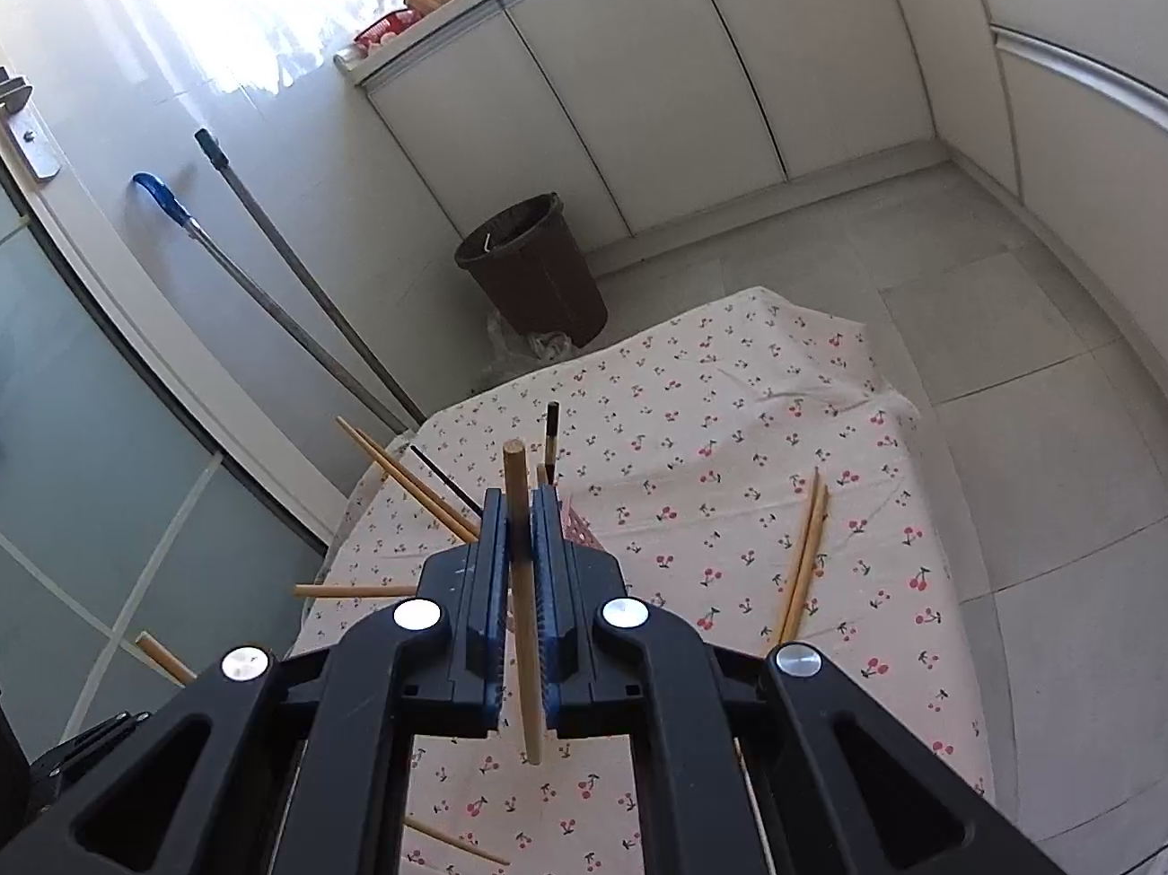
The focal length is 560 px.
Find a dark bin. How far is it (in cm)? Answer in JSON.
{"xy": [528, 262], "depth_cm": 107.9}
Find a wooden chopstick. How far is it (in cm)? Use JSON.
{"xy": [403, 476], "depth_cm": 38.4}
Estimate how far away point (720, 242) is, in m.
1.23
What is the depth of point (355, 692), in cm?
6.4
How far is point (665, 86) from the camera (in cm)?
103.2
